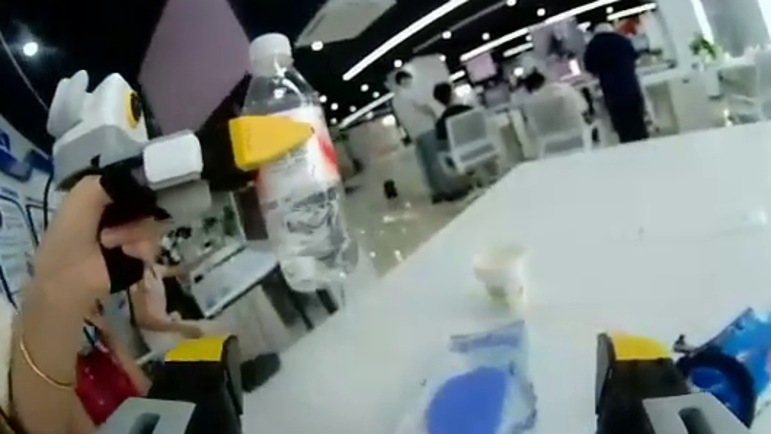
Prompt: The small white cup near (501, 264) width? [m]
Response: About 0.060 m.

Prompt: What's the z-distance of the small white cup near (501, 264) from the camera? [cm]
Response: Roughly 37.9 cm.

